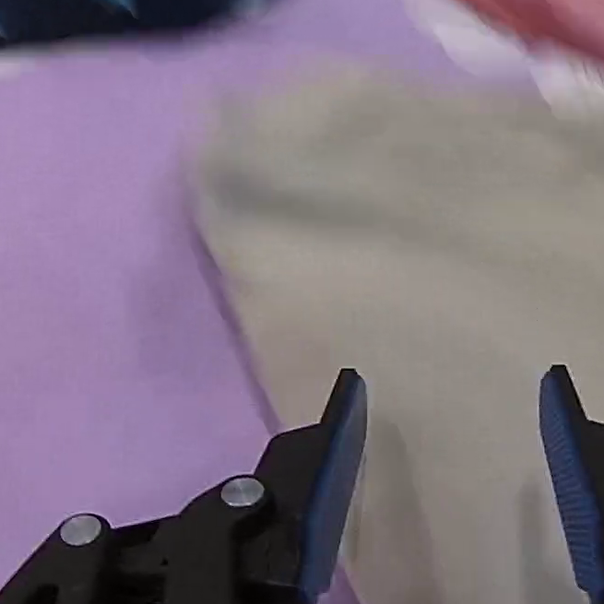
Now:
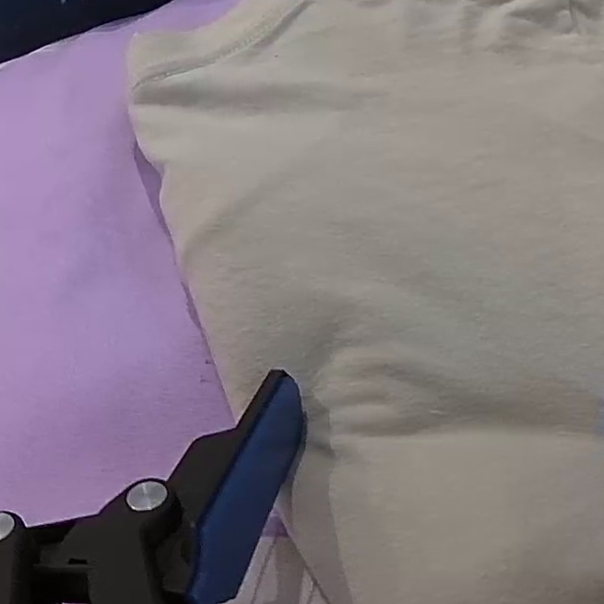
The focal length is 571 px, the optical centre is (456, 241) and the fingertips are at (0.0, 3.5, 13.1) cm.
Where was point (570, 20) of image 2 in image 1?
out of view
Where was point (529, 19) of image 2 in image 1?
[577, 152]
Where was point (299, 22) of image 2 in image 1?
[365, 117]
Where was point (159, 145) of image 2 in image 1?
[220, 234]
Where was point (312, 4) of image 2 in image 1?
[380, 98]
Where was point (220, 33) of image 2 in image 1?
[286, 113]
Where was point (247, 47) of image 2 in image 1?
[312, 137]
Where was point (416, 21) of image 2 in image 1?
[476, 134]
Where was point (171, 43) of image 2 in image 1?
[234, 111]
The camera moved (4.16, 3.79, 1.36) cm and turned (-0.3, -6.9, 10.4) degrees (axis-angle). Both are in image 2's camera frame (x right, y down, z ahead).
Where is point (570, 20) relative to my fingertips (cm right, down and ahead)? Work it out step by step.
Match in image 1: out of view, so can't triangulate
Depth ≈ 21.8 cm
Right of the camera ≈ 4.6 cm
Down from the camera ≈ -9.0 cm
From the fingertips = (right, down, depth) - fingertips = (4.6, -9.0, 21.8) - (0.0, 3.5, 13.1) = (4.6, -12.5, 8.7) cm
Between the fingers? no
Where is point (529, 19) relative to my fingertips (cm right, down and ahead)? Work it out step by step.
Match in image 1: (577, 152)
Lens distortion: large, but it mostly cancels out here
With the camera's turn undone = (577, 152) rotated by (0.3, 6.9, -10.4) degrees = (632, 119)
Parallax in x = 632 - 529 = 103 px
Pixels from centre = 632 - 456 = 176 px
Depth = (focal length × move right - pixels from centre × move ahead) / parallax = (571 × 4.16 - 176 × 1.36) / 103 = (2375.36 - 239.36) / 103 = 2136 / 103 = 20.7 cm
Right of the camera ≈ 2.8 cm
Down from the camera ≈ -8.6 cm
From the fingertips = (right, down, depth) - fingertips = (2.8, -8.6, 20.7) - (0.0, 3.5, 13.1) = (2.8, -12.1, 7.6) cm
Between the fingers? no
